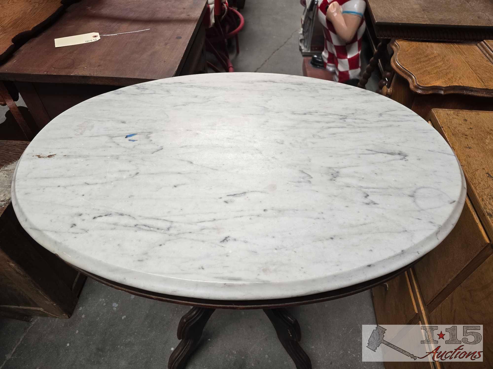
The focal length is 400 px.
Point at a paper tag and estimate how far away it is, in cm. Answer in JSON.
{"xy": [77, 39], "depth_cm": 104.6}
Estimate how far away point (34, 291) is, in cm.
89.1
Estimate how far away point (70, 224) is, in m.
0.568
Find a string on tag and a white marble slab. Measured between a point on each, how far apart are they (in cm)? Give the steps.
String on tag: pixel (125, 32), depth ≈ 108.2 cm
White marble slab: pixel (240, 186), depth ≈ 61.5 cm
Offset in the image plane ≈ 52.7 cm
Depth offset = 108.2 - 61.5 = 46.7 cm
Distance = sqrt(offset in the image plane^2 + depth offset^2) = sqrt(52.7^2 + 46.7^2) = 70.4 cm
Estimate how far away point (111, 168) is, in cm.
63.9
